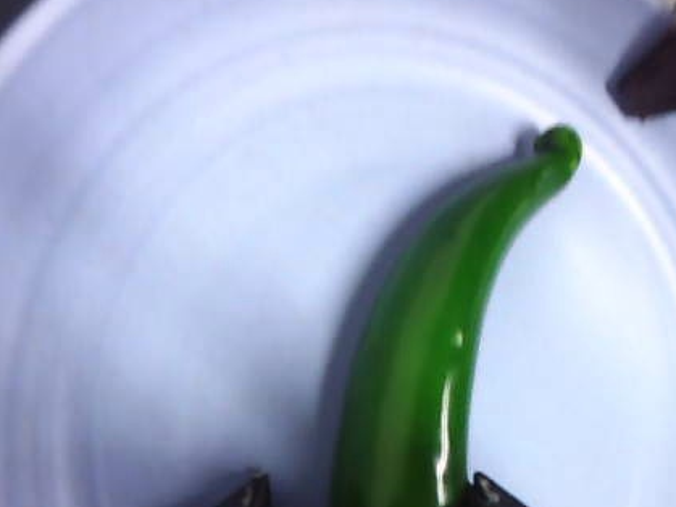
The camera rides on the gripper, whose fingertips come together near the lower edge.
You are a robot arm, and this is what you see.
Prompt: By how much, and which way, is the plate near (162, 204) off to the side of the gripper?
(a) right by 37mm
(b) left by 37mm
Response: (b)

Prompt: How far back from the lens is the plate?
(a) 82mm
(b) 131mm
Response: (b)

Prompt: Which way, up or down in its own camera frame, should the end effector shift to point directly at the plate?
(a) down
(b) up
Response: (b)

